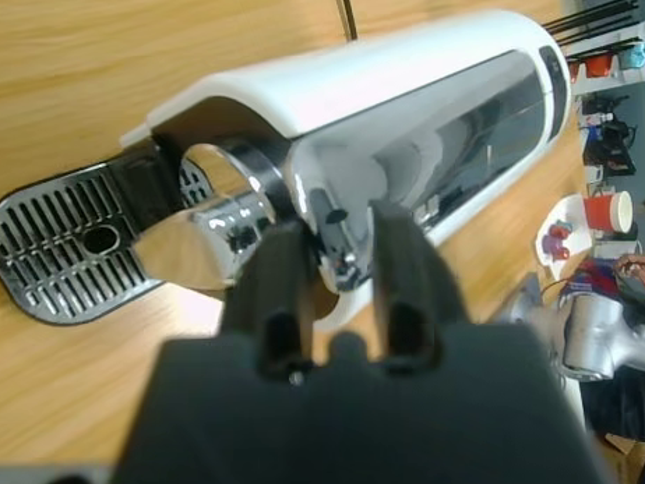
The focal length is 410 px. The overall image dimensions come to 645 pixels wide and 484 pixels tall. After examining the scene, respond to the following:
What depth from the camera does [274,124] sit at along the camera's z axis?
131 mm

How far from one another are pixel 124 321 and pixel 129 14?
209 millimetres

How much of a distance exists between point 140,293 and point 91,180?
0.075 metres

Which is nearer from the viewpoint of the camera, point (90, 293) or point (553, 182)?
point (90, 293)

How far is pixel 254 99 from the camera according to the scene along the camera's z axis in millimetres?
131

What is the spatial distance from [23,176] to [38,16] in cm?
9.7

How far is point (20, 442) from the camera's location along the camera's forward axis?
9.90 inches

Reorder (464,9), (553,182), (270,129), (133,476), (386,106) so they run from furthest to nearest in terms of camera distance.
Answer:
(553,182) → (464,9) → (386,106) → (270,129) → (133,476)

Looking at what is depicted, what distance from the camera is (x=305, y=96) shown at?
0.135 meters

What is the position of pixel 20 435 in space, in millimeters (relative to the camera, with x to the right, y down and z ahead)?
(-181, 117, 251)

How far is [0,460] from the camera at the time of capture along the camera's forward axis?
24.5 centimetres

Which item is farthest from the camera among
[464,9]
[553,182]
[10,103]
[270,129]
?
[553,182]

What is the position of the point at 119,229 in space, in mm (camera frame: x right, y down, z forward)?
(-126, -8, 260)

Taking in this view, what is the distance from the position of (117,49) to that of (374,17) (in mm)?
275

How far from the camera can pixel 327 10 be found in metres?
0.397

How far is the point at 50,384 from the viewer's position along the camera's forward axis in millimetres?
261

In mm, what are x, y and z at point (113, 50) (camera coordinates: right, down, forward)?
(-138, -127, 277)

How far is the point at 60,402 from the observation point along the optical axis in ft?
0.868

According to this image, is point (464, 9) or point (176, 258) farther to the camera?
point (464, 9)

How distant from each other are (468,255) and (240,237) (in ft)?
1.625

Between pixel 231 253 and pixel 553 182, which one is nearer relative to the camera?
pixel 231 253

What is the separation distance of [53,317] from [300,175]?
192 millimetres

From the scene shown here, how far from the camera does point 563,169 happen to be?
80.2 cm
